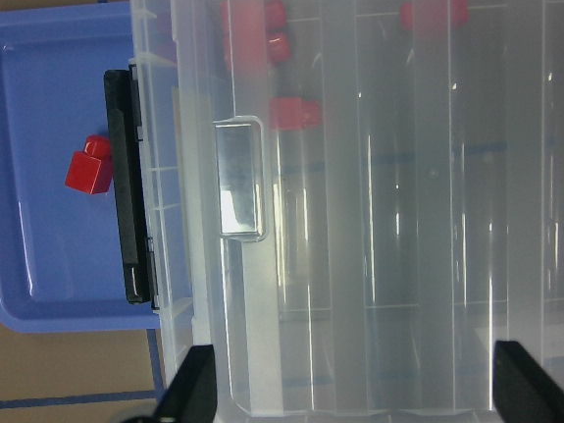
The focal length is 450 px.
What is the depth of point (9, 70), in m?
0.483
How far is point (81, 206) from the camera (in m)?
0.494
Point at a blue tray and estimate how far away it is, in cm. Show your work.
Position in the image: (62, 285)
Endpoints: (60, 8), (79, 329)
Size in pixels = sqrt((79 - 60)^2 + (329 - 8)^2) = 322 px
Physical size ≈ 33.4 cm
Depth = focal length * physical size / size in pixels = 450 * 33.4 / 322 = 46.7 cm
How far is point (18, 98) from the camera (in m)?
0.486
